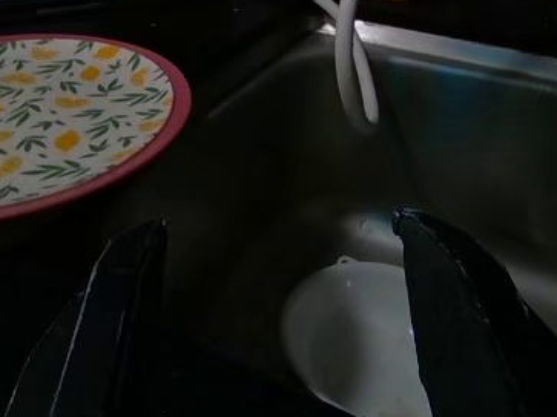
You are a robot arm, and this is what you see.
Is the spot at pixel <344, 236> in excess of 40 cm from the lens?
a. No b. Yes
b
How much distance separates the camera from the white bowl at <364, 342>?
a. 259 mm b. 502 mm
b
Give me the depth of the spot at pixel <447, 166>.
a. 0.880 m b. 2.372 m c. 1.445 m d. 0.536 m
d
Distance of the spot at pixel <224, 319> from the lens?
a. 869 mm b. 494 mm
b
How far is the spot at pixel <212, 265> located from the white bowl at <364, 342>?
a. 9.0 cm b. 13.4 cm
b
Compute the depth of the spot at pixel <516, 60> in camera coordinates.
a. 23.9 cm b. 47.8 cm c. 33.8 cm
b
